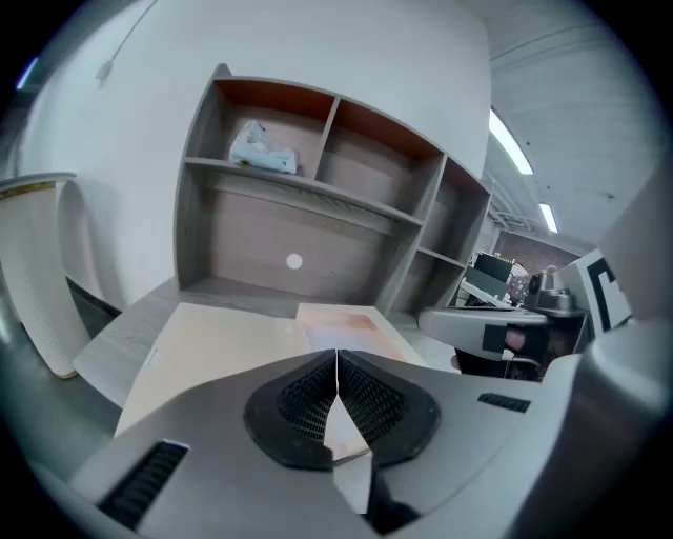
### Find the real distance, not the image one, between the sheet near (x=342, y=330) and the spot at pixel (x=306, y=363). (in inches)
14.4 in.

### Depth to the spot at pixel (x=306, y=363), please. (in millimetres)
85 mm.

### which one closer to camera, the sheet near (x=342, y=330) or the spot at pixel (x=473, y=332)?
The spot at pixel (x=473, y=332).

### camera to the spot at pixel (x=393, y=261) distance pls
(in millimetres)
489 mm.

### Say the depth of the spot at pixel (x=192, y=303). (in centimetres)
32.5 cm.

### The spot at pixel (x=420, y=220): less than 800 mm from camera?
Yes.

